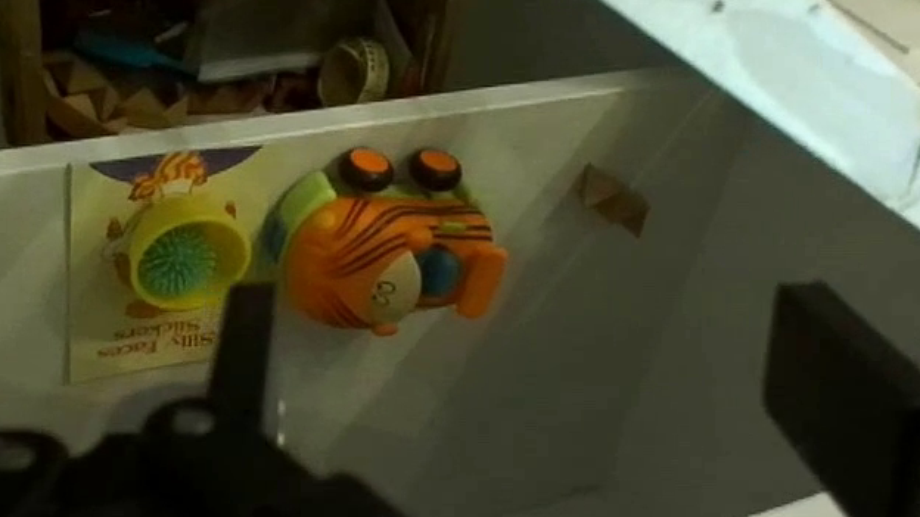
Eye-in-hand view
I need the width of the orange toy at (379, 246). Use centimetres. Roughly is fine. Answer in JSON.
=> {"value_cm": 11}
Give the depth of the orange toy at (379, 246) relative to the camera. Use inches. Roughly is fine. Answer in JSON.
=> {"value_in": 21}
